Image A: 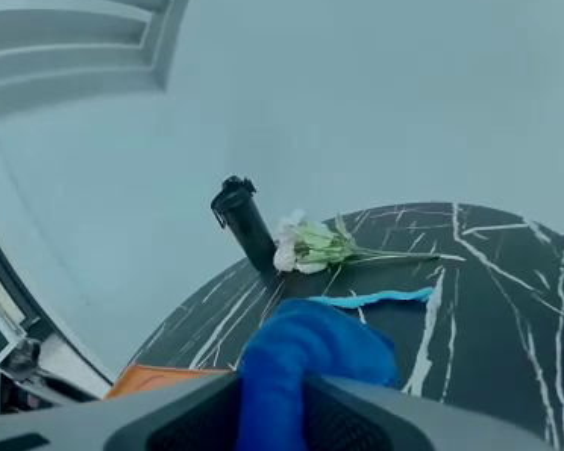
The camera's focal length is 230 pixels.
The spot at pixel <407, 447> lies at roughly 0.04 meters from the camera.
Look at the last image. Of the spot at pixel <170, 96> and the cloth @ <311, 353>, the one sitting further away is the spot at pixel <170, 96>.
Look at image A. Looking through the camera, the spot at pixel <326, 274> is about 0.39 meters away.
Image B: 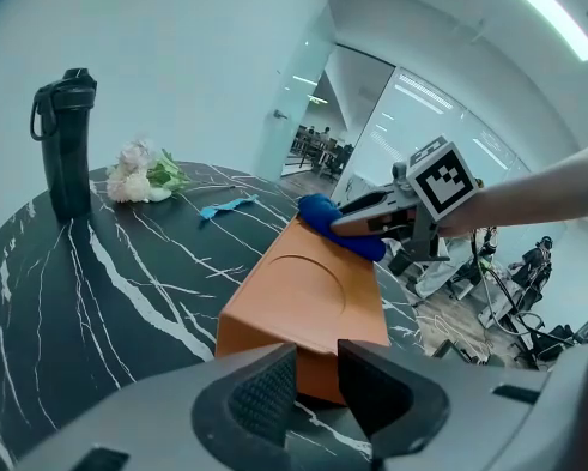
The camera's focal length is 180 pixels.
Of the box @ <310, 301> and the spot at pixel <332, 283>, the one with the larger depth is the spot at pixel <332, 283>.
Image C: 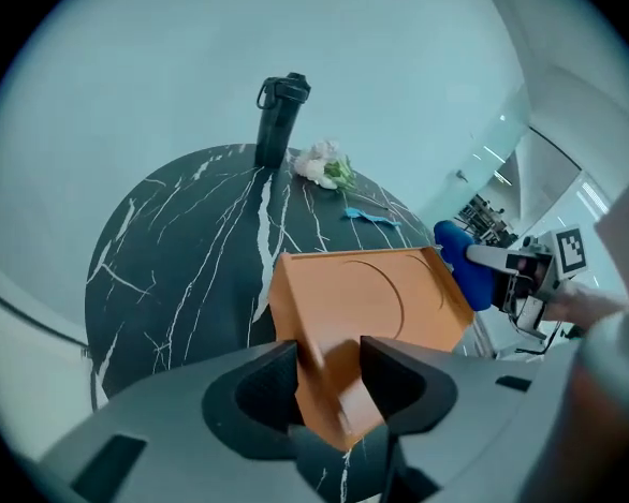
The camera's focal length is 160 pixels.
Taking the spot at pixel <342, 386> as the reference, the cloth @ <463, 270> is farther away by 0.10 meters.
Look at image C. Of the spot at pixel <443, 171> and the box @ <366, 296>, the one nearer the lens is the box @ <366, 296>.
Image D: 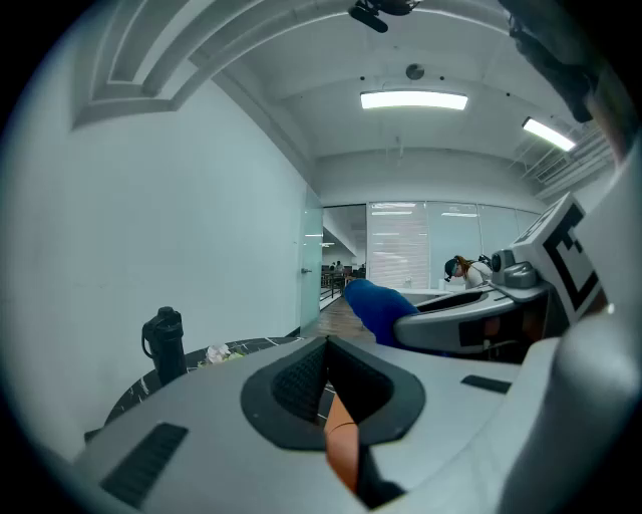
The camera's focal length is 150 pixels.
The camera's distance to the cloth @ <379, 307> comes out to 0.14 meters.
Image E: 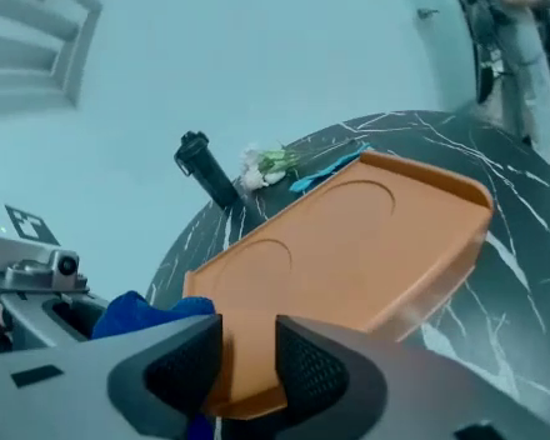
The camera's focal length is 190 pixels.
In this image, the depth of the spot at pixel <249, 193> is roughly 0.51 meters.
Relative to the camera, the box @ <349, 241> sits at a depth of 0.14 meters.
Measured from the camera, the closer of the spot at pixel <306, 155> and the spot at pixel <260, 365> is the spot at pixel <260, 365>.
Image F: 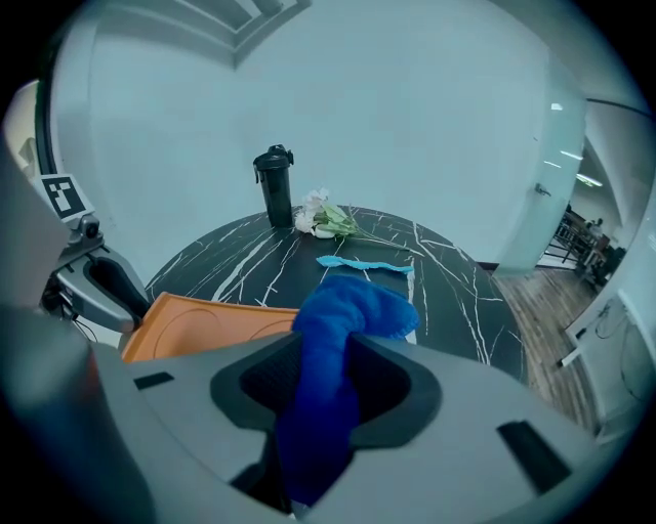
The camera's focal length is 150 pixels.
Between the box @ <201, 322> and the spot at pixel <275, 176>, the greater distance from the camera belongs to the spot at pixel <275, 176>.
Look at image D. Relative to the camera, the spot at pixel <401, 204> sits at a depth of 2.62 meters.
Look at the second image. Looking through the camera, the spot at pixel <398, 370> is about 0.05 meters away.
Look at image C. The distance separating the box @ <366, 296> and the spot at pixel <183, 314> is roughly 0.18 meters.
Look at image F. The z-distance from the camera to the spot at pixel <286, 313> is 0.13 meters.
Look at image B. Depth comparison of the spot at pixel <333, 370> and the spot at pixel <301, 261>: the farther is the spot at pixel <301, 261>.
